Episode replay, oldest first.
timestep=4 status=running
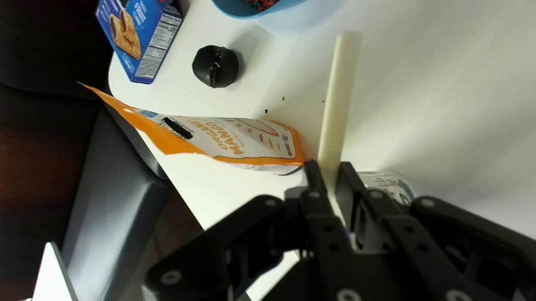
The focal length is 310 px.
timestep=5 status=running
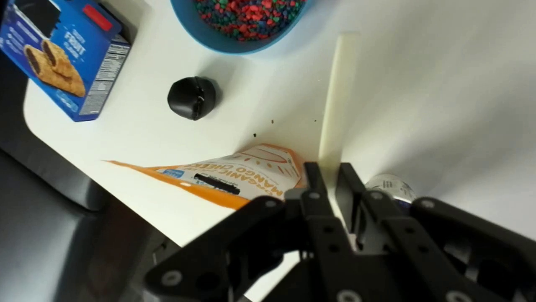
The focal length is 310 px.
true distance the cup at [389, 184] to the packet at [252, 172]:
0.139 m.
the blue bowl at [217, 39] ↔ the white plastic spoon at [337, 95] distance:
0.251 m.
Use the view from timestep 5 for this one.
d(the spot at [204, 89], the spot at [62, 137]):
0.337 m.
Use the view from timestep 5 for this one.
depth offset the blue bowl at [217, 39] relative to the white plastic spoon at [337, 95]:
0.209 m.
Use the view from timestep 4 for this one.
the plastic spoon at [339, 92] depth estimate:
0.147 m.
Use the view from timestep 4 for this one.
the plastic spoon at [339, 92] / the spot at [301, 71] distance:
0.231 m.
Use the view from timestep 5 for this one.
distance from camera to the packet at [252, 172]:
0.290 m.
